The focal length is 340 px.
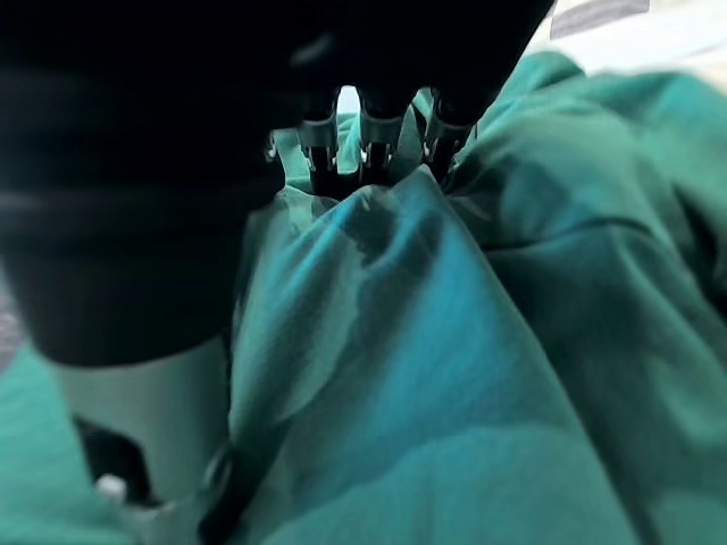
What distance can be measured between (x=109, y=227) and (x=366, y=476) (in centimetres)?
7.3

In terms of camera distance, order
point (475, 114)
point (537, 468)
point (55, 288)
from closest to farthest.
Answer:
point (55, 288), point (537, 468), point (475, 114)

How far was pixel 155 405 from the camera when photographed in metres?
0.061

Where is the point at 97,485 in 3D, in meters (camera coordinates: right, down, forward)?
(-0.051, 0.039, 0.067)

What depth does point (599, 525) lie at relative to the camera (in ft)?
0.241

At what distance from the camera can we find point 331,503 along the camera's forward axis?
3.11 inches

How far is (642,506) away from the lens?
82mm

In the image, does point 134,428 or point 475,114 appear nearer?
point 134,428

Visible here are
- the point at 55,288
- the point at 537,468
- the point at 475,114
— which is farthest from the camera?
the point at 475,114

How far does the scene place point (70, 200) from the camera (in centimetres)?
4.8

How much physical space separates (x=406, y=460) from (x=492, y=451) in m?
0.020

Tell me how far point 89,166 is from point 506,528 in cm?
10.0

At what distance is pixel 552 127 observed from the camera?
126 mm

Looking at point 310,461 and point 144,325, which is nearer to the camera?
point 144,325

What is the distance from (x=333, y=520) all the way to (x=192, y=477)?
33 mm

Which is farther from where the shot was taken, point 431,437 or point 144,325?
point 431,437

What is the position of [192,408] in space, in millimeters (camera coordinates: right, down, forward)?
(-31, 23, 66)

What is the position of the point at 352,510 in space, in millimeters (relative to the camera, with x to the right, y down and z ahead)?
(0, 51, 78)

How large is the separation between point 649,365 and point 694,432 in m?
0.018

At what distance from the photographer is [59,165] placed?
0.151ft

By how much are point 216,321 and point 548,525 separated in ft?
0.264

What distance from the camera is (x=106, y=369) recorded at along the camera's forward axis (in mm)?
57

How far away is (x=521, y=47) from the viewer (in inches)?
2.96
